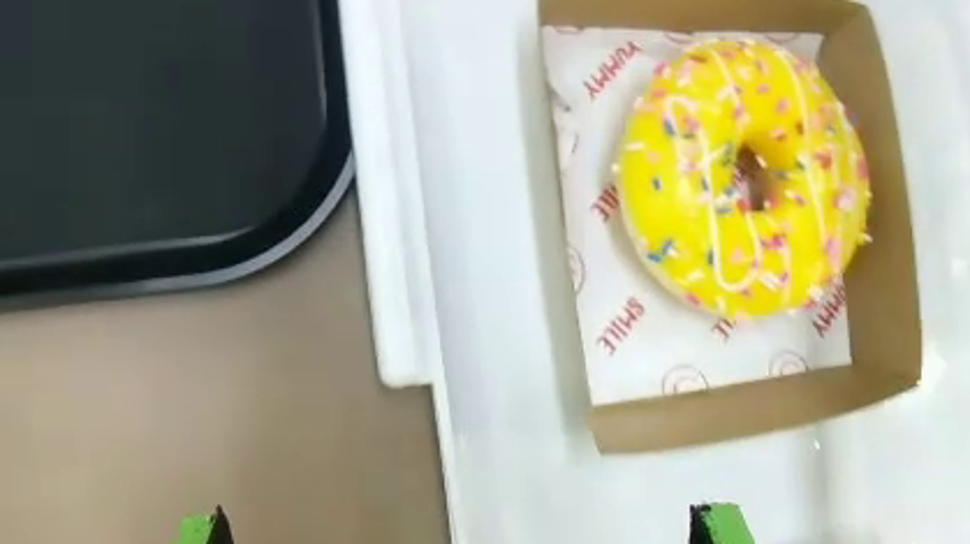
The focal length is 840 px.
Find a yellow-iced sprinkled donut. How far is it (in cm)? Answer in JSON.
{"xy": [741, 258], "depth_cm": 23.8}
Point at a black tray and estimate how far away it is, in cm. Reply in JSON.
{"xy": [59, 77], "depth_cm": 22.5}
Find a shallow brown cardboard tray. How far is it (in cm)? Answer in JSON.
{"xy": [880, 274], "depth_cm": 25.0}
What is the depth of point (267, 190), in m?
0.23
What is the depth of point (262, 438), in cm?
24.2
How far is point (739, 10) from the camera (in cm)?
24.9
